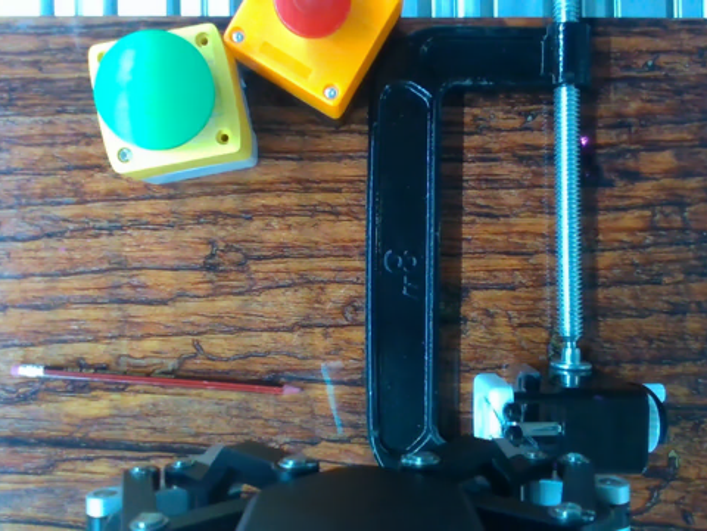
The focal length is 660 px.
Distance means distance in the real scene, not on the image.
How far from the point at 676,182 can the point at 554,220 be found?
0.082 meters

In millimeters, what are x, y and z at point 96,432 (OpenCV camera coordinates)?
(-162, 106, 429)

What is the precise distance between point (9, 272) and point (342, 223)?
0.695 ft

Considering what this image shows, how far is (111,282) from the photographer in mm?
428

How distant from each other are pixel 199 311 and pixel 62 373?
3.70 inches

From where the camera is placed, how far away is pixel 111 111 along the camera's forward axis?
0.335 meters

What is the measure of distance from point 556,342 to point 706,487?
136mm

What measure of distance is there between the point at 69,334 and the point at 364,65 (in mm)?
248

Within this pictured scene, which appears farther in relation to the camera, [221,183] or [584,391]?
[221,183]

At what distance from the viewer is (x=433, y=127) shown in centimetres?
41.2

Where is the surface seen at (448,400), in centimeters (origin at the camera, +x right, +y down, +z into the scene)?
(6.1, 8.6, 42.5)

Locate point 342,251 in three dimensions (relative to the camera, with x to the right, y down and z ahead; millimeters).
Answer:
(-7, -9, 426)

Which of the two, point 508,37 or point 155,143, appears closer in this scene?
point 155,143

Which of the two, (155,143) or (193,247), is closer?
(155,143)

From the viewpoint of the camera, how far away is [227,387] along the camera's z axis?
428 millimetres

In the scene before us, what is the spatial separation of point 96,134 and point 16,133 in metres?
0.050

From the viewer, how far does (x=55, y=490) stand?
430 mm

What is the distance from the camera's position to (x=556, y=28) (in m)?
0.408

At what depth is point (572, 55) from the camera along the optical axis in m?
0.402

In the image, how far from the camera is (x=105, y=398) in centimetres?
42.9

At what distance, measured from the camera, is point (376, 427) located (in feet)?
1.372
